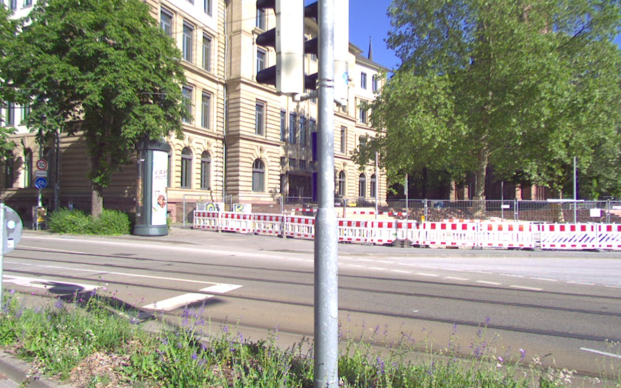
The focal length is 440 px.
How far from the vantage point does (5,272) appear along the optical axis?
8.99 metres

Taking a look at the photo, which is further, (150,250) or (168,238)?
(168,238)

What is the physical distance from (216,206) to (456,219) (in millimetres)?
24052

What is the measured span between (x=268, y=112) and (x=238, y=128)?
4178mm

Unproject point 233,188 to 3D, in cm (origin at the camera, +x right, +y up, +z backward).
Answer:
(-633, 44, -3535)

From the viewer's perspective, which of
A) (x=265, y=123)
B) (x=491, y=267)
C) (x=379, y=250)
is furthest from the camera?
(x=265, y=123)

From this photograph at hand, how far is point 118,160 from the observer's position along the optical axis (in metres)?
21.7

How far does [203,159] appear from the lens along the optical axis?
119ft

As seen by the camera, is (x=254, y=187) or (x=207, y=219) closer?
(x=207, y=219)

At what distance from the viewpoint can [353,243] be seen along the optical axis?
2050 centimetres

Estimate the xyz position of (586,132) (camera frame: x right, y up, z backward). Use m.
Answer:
(17.43, 3.77, -29.45)

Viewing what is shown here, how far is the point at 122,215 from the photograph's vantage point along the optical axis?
75.9 ft

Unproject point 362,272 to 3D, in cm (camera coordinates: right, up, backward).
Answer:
(118, -177, -1037)

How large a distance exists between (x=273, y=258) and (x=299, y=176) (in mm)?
29998

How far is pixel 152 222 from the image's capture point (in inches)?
789

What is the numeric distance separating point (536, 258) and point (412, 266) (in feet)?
19.3

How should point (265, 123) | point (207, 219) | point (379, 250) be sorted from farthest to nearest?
1. point (265, 123)
2. point (207, 219)
3. point (379, 250)

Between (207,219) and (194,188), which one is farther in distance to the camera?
(194,188)

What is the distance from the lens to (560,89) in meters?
26.6

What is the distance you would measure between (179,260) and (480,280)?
7526 millimetres

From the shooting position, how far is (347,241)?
19776mm

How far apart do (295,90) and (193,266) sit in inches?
330

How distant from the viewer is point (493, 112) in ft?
95.2
